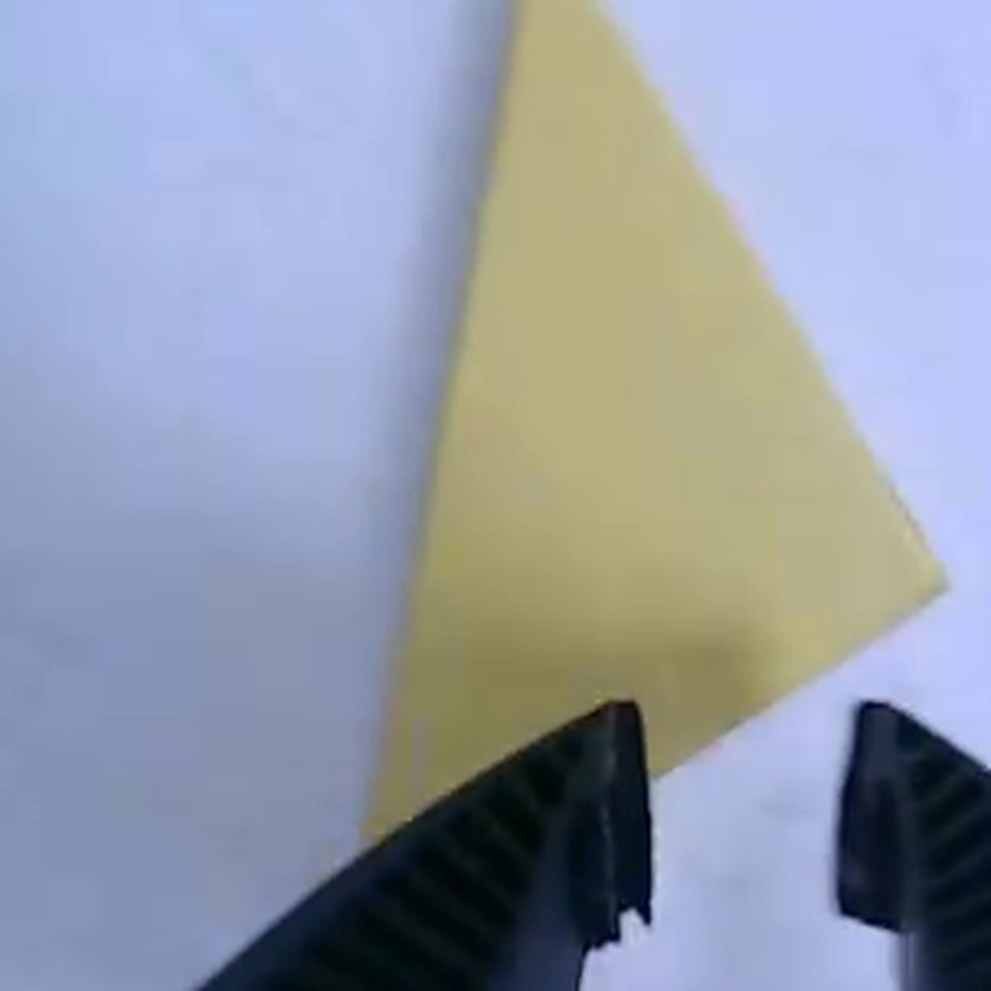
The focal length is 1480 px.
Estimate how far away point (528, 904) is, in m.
0.107
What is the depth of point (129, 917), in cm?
16.2
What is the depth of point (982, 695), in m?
0.168
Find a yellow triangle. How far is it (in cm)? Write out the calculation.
Position in the image: (672, 528)
Opposite edges: (454, 376), (869, 452)
Apparent size = sqrt((869 - 454)^2 + (452 - 376)^2) = 422 px
Actual size: about 4.4 cm
Depth = focal length * actual size / apparent size = 1480 * 4.4 / 422 = 15.4 cm
